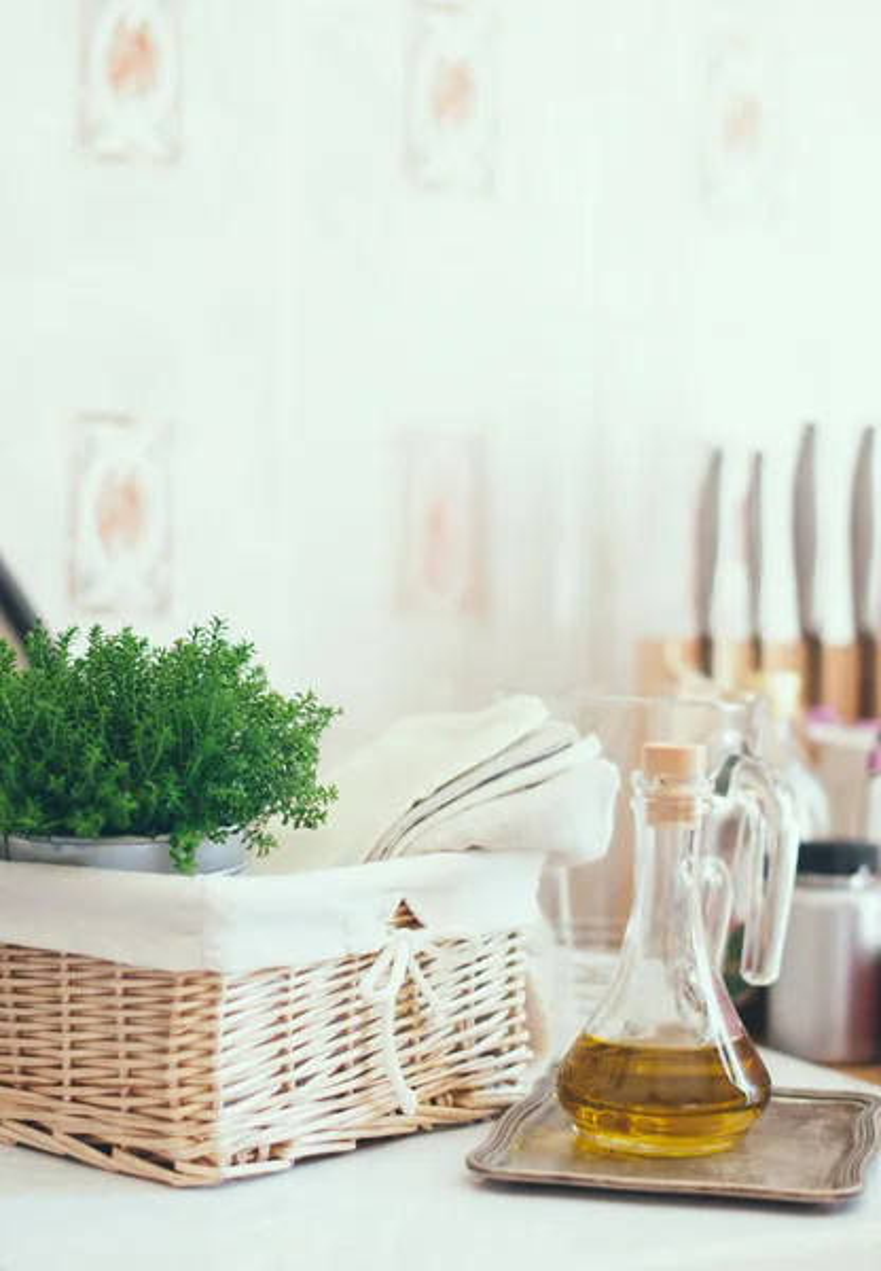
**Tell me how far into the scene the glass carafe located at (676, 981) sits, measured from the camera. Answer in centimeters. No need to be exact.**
115 centimeters from the camera.

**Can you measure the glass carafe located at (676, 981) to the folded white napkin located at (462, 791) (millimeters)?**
135 millimeters

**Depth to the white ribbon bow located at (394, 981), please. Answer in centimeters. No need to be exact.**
The white ribbon bow located at (394, 981) sits about 116 centimeters away.

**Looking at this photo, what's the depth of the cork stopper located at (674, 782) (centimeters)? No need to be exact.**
The camera is 115 centimeters from the cork stopper located at (674, 782).

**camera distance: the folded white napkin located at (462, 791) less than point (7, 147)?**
yep

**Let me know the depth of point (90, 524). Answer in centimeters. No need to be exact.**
182 centimeters or so.

